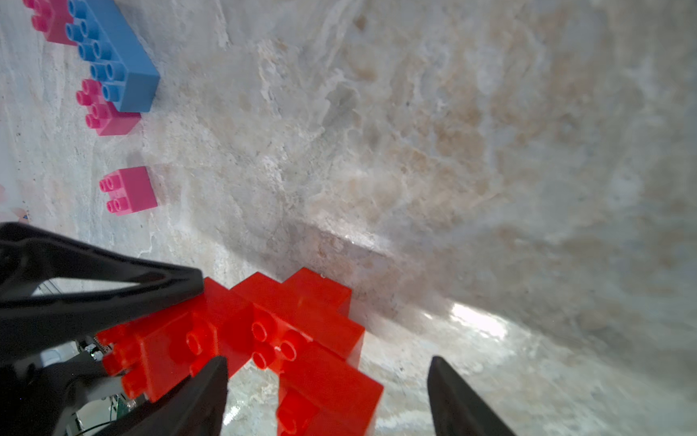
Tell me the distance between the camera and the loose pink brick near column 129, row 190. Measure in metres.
0.195

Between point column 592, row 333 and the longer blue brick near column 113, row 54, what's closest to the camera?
point column 592, row 333

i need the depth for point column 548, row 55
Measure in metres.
0.084

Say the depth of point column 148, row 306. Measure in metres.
0.100

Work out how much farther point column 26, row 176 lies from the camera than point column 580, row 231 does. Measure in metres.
0.279

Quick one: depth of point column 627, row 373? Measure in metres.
0.096

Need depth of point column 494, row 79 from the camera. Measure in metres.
0.091

